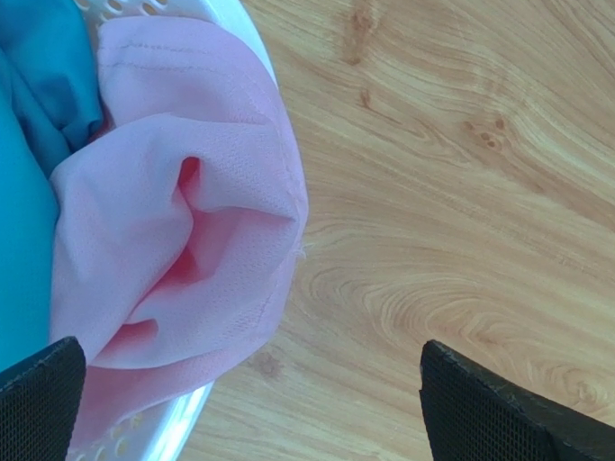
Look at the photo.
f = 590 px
Query: Measure longest side of the crumpled pink t-shirt. Give it in m. Digits only.
Result: 0.124
